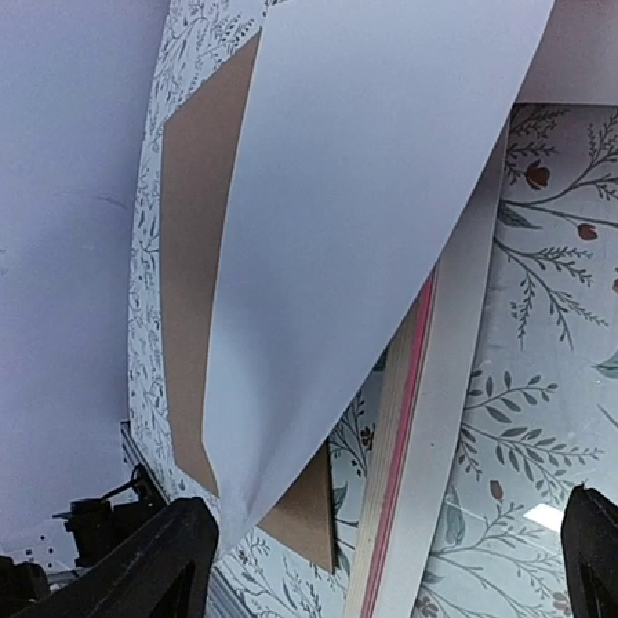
Question: What lateral and vertical jog brings the TCP onto the line toward the white sheet located at (x=351, y=196) (millimeters)?
Answer: 16 left / 23 up

Question: If the hand keeps moving straight where it points, how far until the fingertips are level with the white sheet located at (x=351, y=196) (millimeters)? Number only.
Answer: 188

